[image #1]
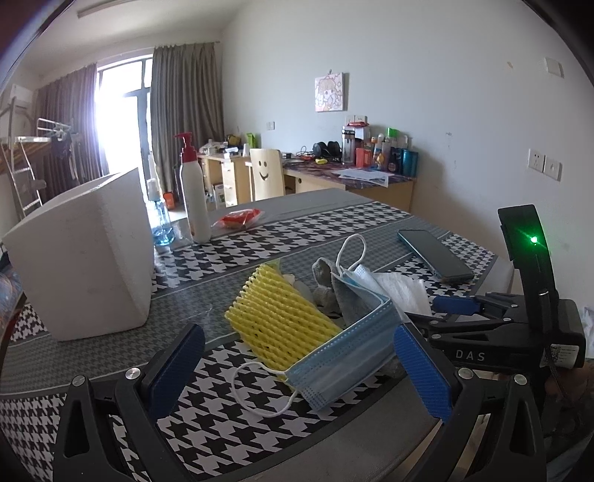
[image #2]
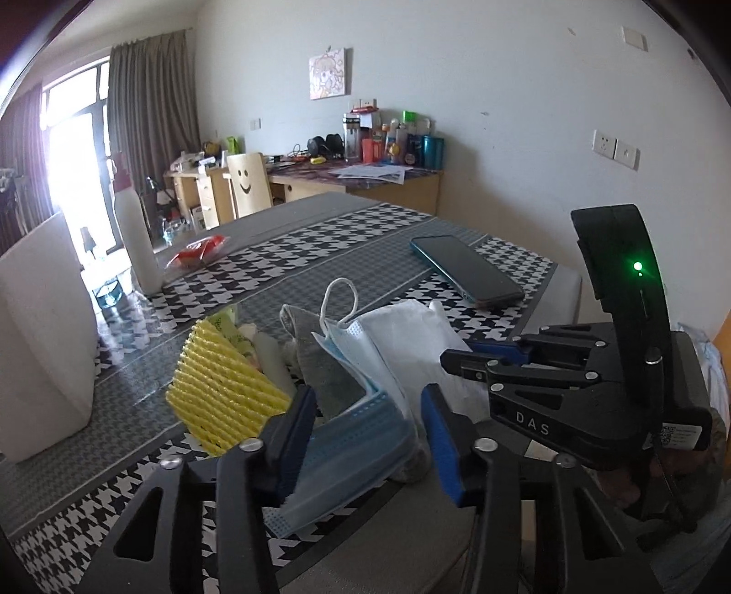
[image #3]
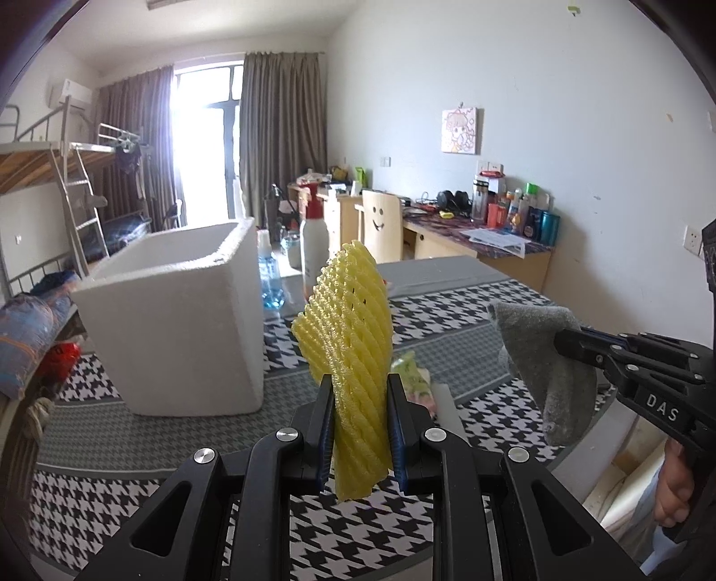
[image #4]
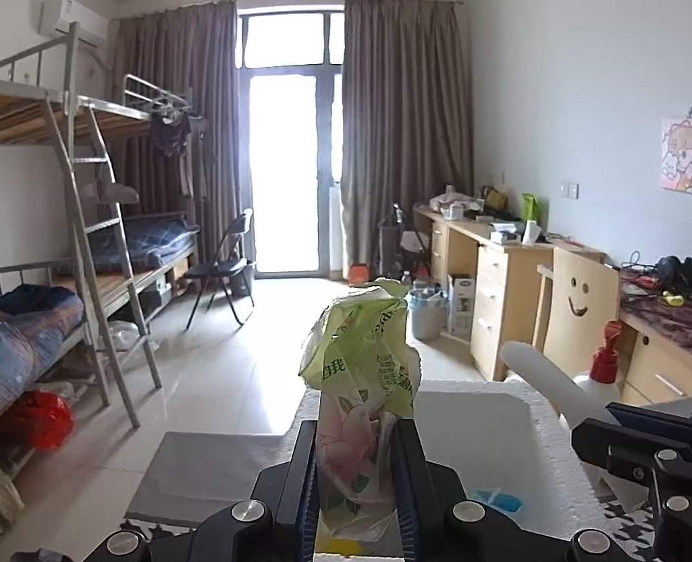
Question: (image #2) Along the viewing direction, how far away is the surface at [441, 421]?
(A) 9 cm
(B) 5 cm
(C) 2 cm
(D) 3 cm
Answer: (A)

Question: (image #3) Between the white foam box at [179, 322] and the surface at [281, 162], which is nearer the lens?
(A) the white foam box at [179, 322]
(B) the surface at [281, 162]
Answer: (A)

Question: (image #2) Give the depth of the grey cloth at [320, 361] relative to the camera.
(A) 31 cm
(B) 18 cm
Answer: (B)

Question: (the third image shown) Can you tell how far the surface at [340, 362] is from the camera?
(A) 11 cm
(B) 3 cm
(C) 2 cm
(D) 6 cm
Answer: (A)

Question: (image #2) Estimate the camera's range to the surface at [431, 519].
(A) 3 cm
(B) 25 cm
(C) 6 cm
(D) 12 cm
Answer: (D)

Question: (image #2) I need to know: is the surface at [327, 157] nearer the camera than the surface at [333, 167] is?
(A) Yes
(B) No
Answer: (B)

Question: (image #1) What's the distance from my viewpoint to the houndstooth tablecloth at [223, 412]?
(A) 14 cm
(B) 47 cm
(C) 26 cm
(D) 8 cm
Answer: (A)

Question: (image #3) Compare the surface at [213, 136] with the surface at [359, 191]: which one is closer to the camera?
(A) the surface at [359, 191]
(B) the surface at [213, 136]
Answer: (A)

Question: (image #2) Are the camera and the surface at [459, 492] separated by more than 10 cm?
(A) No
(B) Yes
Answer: (A)

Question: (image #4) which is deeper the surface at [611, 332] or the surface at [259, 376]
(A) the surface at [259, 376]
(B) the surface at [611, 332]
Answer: (A)

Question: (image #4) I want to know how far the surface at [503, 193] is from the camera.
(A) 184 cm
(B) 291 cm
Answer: (B)

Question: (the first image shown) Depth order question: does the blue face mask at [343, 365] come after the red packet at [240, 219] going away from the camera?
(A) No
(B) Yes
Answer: (A)

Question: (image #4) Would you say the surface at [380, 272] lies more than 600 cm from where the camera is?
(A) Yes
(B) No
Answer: (B)

